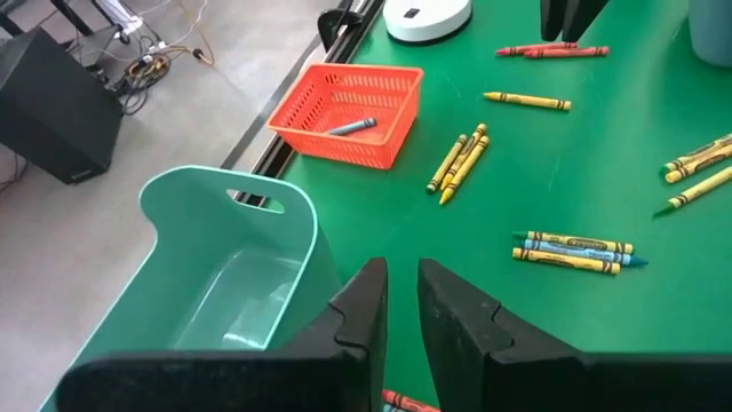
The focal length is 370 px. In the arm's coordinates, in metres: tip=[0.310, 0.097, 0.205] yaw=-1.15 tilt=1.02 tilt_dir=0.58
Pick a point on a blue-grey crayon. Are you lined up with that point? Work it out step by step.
Blue-grey crayon: pixel (364, 124)
Where the gripper would land, going straight down: (457, 401)
Error right in the image ≈ -0.067 m
Error up in the image ≈ 0.299 m
Image right, in the arm's axes = (cos(yaw), sin(yaw)) = (cos(-1.15), sin(-1.15)) = (0.408, -0.913)
Image up, in the arm's axes = (-sin(yaw), cos(yaw)) = (0.913, 0.408)
Move = error right × image right + error up × image up = -0.067 × (0.408, -0.913) + 0.299 × (0.913, 0.408) = (0.246, 0.183) m
Target = tip + move = (0.310, 0.097) + (0.246, 0.183) = (0.556, 0.280) m
Length of the move = √(0.246² + 0.183²) = 0.307 m
Lined up (within 0.02 m)? 0.307 ≥ 0.02, so no
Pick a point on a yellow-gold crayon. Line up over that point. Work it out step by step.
Yellow-gold crayon: pixel (530, 255)
Where the gripper would land, going straight down: (457, 401)
Error right in the image ≈ 0.077 m
Error up in the image ≈ 0.105 m
Image right, in the arm's axes = (cos(yaw), sin(yaw)) = (cos(-1.15), sin(-1.15)) = (0.408, -0.913)
Image up, in the arm's axes = (-sin(yaw), cos(yaw)) = (0.913, 0.408)
Move = error right × image right + error up × image up = 0.077 × (0.408, -0.913) + 0.105 × (0.913, 0.408) = (0.127, -0.027) m
Target = tip + move = (0.310, 0.097) + (0.127, -0.027) = (0.437, 0.070) m
Length of the move = √(0.127² + (-0.027)²) = 0.130 m
Lined up already (within 0.02 m)? 0.130 ≥ 0.02, so no
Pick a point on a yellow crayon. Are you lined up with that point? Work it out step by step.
Yellow crayon: pixel (563, 104)
Where the gripper would land, going straight down: (457, 401)
Error right in the image ≈ 0.150 m
Error up in the image ≈ 0.271 m
Image right, in the arm's axes = (cos(yaw), sin(yaw)) = (cos(-1.15), sin(-1.15)) = (0.408, -0.913)
Image up, in the arm's axes = (-sin(yaw), cos(yaw)) = (0.913, 0.408)
Move = error right × image right + error up × image up = 0.150 × (0.408, -0.913) + 0.271 × (0.913, 0.408) = (0.309, -0.026) m
Target = tip + move = (0.310, 0.097) + (0.309, -0.026) = (0.619, 0.071) m
Length of the move = √(0.309² + (-0.026)²) = 0.310 m
Lined up (within 0.02 m)? 0.310 ≥ 0.02, so no
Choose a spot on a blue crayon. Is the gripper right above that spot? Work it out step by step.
Blue crayon: pixel (619, 258)
Where the gripper would land, going straight down: (457, 401)
Error right in the image ≈ 0.140 m
Error up in the image ≈ 0.093 m
Image right, in the arm's axes = (cos(yaw), sin(yaw)) = (cos(-1.15), sin(-1.15)) = (0.408, -0.913)
Image up, in the arm's axes = (-sin(yaw), cos(yaw)) = (0.913, 0.408)
Move = error right × image right + error up × image up = 0.140 × (0.408, -0.913) + 0.093 × (0.913, 0.408) = (0.142, -0.090) m
Target = tip + move = (0.310, 0.097) + (0.142, -0.090) = (0.452, 0.007) m
Length of the move = √(0.142² + (-0.090)²) = 0.168 m
Lined up (within 0.02 m)? 0.168 ≥ 0.02, so no
